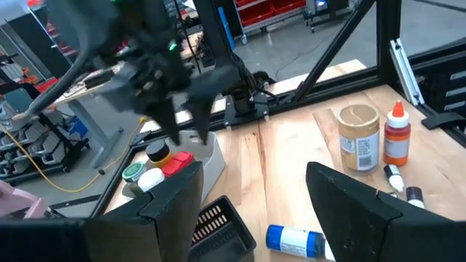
max dimension of the tan can:
11.8 cm
the white lid at (x=153, y=177) camera range:
40.2 cm
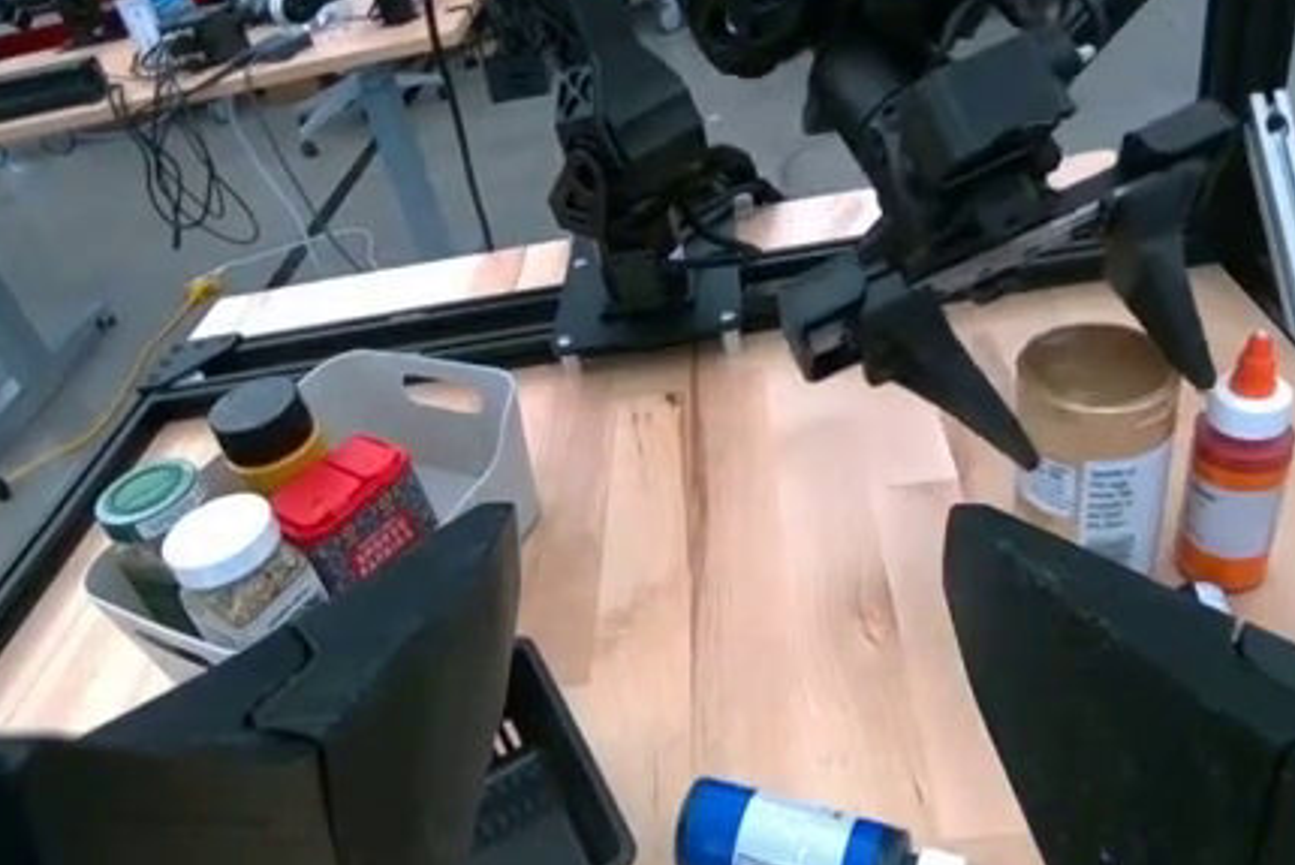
the tan can camera range:
37.7 cm
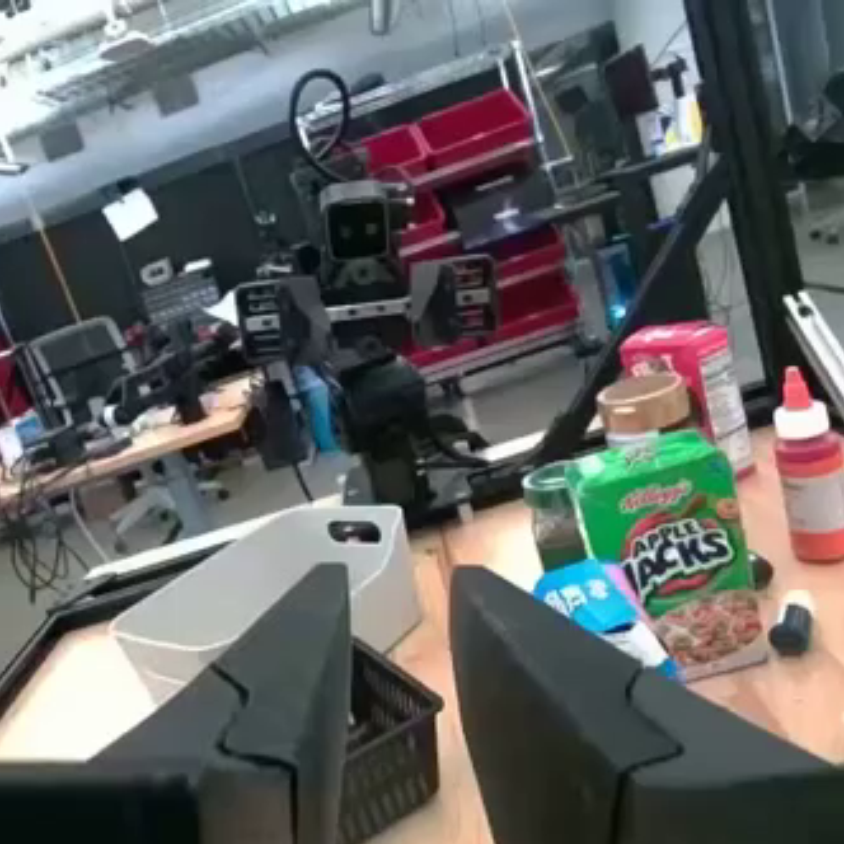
the orange bottle camera range:
47.7 cm
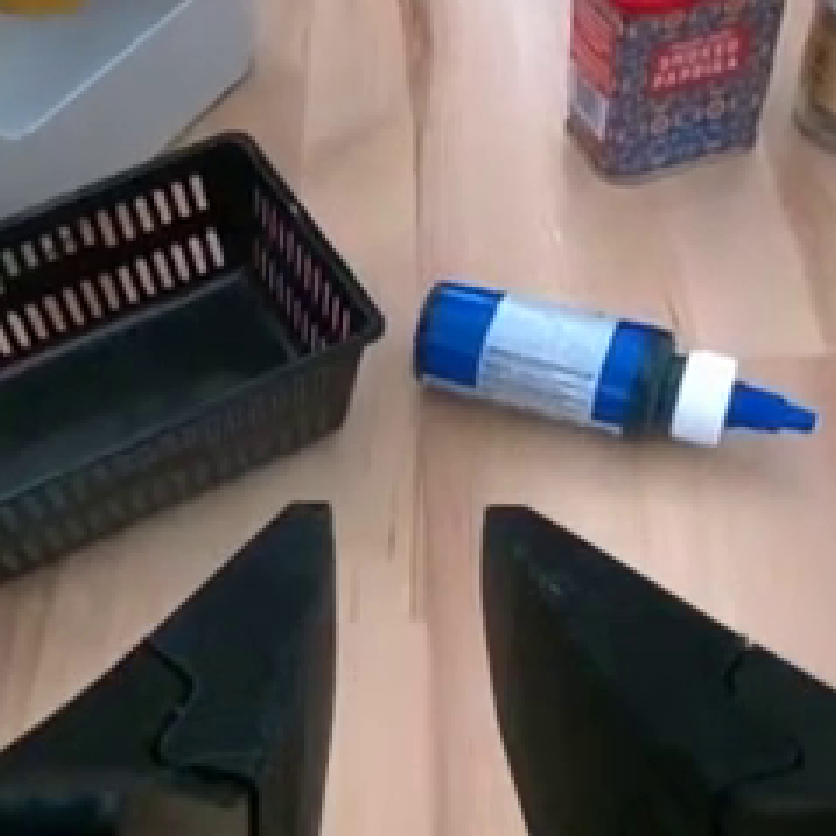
the grey bin at (x=40, y=148) camera range:
41.3 cm
